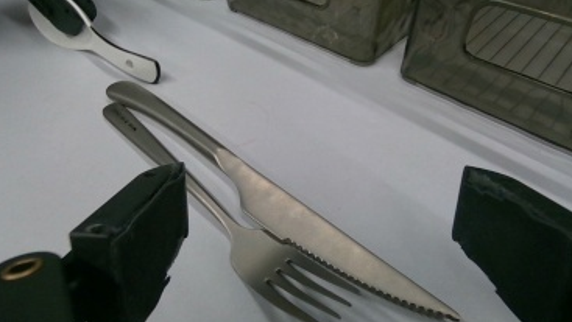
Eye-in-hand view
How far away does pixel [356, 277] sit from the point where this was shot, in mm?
136
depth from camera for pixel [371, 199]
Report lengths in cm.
16.0
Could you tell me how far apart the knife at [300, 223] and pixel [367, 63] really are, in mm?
130
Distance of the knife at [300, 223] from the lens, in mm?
153
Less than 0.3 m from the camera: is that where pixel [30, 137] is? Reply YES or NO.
YES.
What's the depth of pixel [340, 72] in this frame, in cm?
22.8
